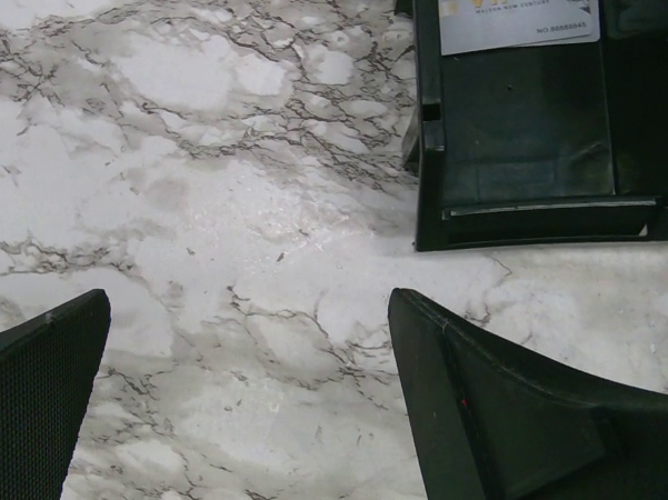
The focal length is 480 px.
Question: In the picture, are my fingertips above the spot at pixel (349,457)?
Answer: yes

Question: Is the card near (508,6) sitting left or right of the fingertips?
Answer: right

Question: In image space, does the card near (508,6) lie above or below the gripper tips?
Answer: above

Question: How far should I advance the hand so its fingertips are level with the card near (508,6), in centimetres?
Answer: 18.7

